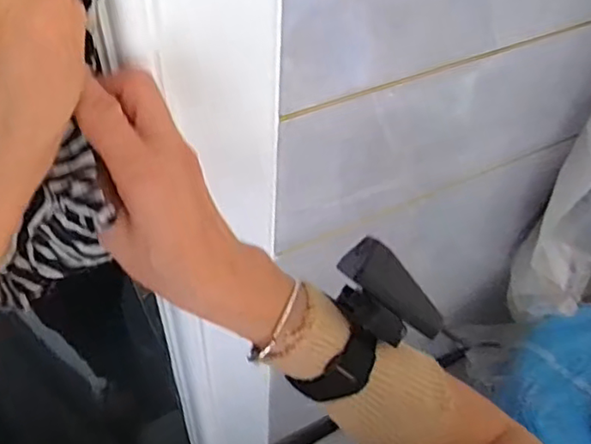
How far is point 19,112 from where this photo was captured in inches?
9.46

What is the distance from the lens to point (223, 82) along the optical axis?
15.34 inches

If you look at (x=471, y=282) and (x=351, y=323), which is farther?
(x=471, y=282)

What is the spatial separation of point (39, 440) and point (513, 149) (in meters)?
1.212

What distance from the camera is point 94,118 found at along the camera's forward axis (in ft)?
0.933

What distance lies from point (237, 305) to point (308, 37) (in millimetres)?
203

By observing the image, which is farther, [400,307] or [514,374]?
[514,374]

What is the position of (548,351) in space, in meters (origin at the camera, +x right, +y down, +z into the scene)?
(0.388, 0.196, 0.928)

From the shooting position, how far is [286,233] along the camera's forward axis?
1.991 ft

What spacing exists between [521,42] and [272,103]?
0.878ft

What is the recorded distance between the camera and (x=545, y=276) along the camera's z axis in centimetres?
81.6

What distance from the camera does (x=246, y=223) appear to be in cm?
51.4

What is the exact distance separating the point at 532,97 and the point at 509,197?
0.689ft

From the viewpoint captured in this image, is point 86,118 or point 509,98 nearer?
point 86,118

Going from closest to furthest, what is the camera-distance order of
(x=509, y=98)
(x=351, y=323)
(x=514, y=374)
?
1. (x=351, y=323)
2. (x=509, y=98)
3. (x=514, y=374)

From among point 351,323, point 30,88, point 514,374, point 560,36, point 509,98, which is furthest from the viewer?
point 514,374

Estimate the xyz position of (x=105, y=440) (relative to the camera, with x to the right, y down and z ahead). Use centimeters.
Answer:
(-45.3, 51.5, 147.6)

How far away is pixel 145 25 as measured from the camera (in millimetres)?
316

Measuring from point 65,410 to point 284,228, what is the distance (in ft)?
3.506

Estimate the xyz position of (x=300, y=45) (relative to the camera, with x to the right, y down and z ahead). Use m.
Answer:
(0.004, -0.127, 0.419)

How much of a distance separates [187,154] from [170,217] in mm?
36

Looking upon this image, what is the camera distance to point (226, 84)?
0.393 meters

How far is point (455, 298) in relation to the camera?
95.4 cm
